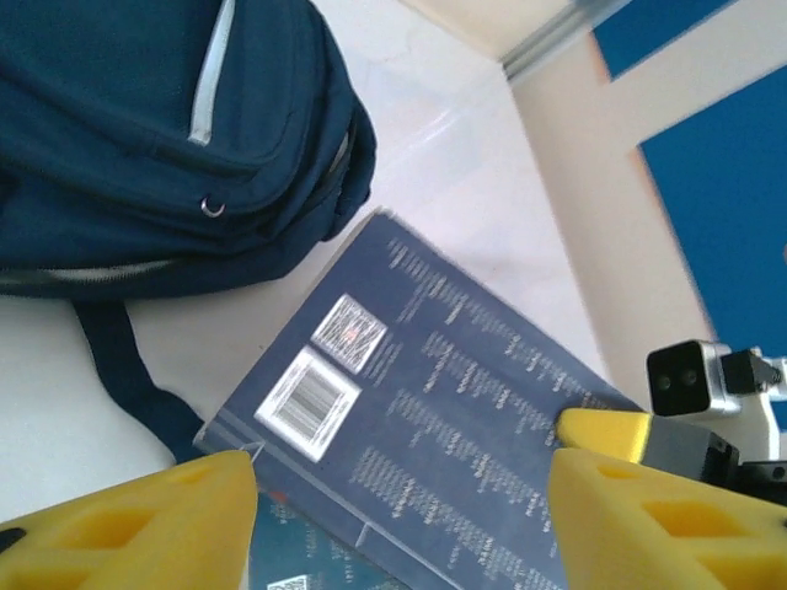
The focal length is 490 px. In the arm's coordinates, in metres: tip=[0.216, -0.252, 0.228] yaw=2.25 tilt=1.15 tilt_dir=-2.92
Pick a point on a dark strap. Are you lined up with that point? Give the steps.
Dark strap: pixel (123, 368)
Where the gripper would land if it went straight down: (95, 528)
Gap right in the image ≈ -0.008 m (as if seen from straight overhead; perspective puts the point's pixel right of the landing spot)
Gap up in the image ≈ 0.079 m
Image right, in the arm's axes = (cos(yaw), sin(yaw)) = (cos(2.25), sin(2.25)) = (-0.628, 0.778)
Image up, in the arm's axes = (-sin(yaw), cos(yaw)) = (-0.778, -0.628)
Move = gap right * image right + gap up * image up = -0.008 * (-0.628, 0.778) + 0.079 * (-0.778, -0.628) = (-0.056, -0.056) m
Goal = tip + move = (0.216, -0.252) + (-0.056, -0.056) = (0.160, -0.308) m
Length of the move = sqrt((-0.056)^2 + (-0.056)^2) = 0.079 m
Lined up (within 0.02 m)? 0.079 >= 0.02, so no
